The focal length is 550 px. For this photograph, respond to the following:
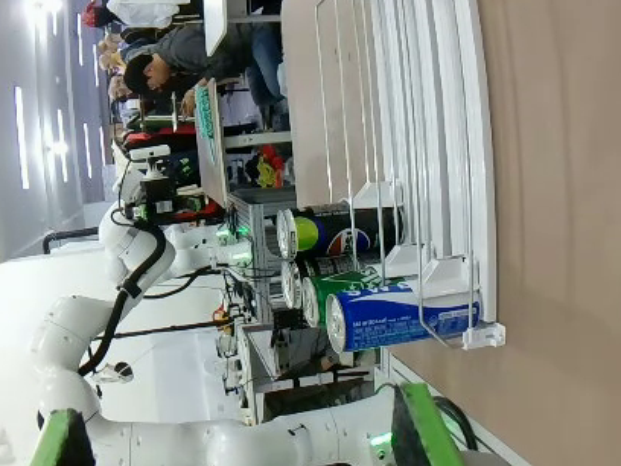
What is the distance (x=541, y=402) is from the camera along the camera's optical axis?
0.414 m

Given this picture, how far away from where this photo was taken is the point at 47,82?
593.8 centimetres

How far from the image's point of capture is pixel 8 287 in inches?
165.15

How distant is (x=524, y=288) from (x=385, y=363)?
0.731m

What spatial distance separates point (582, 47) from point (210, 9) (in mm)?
2078

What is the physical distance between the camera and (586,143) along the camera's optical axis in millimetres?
342

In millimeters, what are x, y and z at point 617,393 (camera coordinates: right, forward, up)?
(213, 328, -106)

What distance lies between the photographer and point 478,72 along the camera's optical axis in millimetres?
447

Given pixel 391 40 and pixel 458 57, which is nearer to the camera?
pixel 458 57

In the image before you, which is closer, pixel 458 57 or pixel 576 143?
pixel 576 143

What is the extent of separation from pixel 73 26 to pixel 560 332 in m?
7.739

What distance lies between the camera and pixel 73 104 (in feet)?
22.693

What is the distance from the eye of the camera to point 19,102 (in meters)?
4.963

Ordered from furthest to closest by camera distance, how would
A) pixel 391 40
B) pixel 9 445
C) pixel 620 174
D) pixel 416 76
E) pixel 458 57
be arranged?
pixel 9 445
pixel 391 40
pixel 416 76
pixel 458 57
pixel 620 174

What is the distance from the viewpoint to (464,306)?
1.545ft

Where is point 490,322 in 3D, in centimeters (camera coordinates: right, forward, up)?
(16.4, 47.5, -7.8)

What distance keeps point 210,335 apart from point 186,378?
13.40 inches

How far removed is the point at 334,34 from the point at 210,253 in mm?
2274

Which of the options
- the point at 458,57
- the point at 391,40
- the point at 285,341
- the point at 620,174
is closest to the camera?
the point at 620,174

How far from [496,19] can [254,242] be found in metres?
2.332

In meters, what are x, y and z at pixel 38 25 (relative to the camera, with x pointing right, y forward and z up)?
(-3.116, 5.582, 2.488)

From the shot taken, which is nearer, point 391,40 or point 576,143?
point 576,143

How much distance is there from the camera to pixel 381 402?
107.0 centimetres
